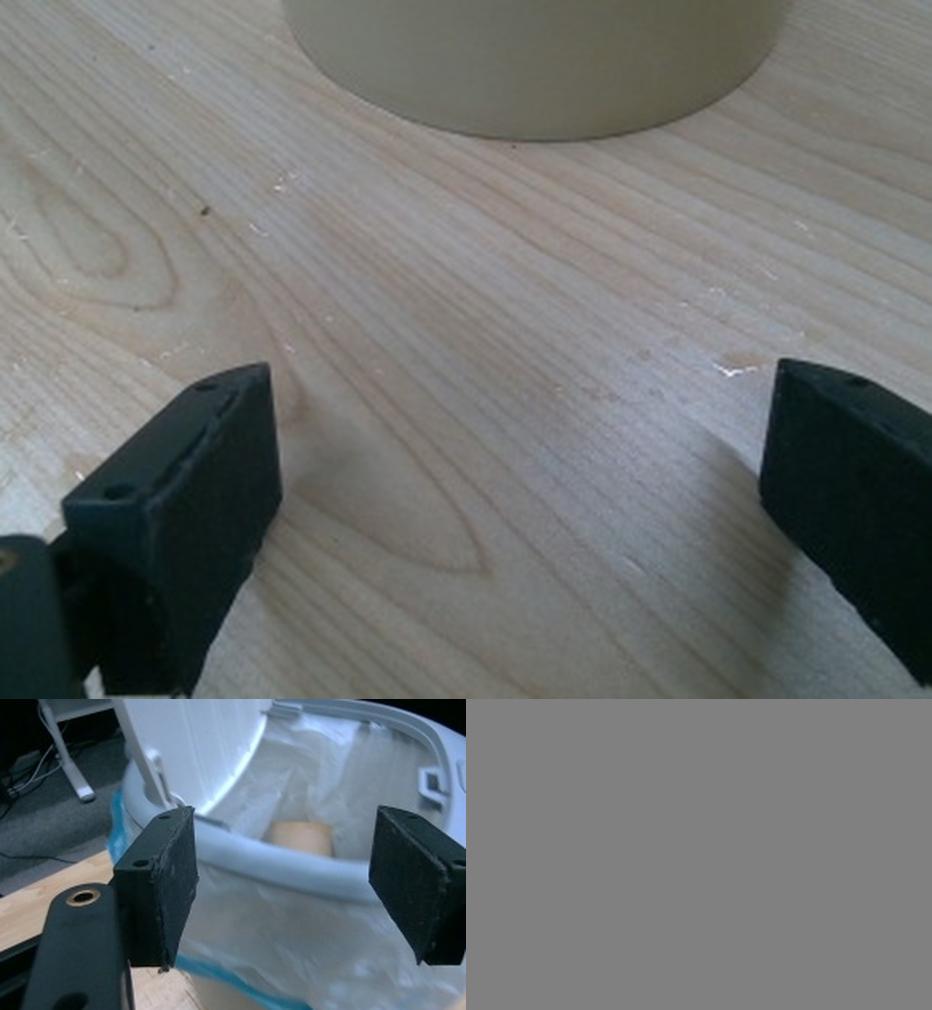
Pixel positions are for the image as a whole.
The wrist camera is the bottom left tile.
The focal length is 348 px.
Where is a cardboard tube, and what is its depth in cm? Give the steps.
Position in the image: (302, 838)
Edges: (267, 828), (330, 840)
Size in the image = √((330 - 267)² + (840 - 828)²) = 64 px
Physical size ≈ 5.4 cm
Depth = focal length × physical size / size in the image = 348 × 5.4 / 64 = 29.4 cm
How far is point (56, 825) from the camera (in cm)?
154.7
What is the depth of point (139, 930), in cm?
7.9
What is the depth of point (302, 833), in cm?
29.0
